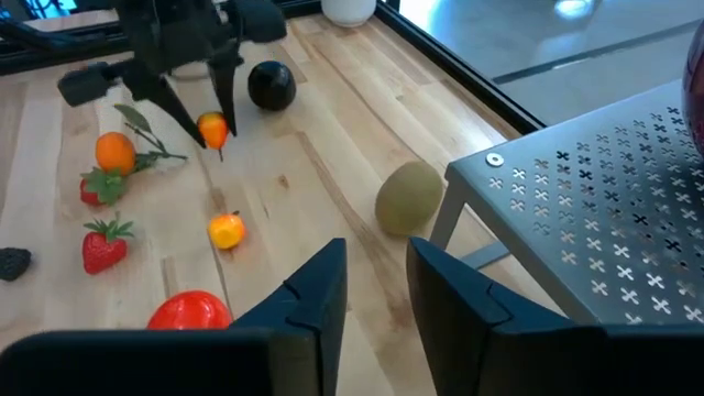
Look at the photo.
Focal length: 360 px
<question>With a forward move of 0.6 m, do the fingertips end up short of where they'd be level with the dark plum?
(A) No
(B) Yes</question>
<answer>A</answer>
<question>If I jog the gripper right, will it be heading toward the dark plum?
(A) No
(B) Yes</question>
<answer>A</answer>
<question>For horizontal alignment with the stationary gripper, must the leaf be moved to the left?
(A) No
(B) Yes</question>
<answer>A</answer>
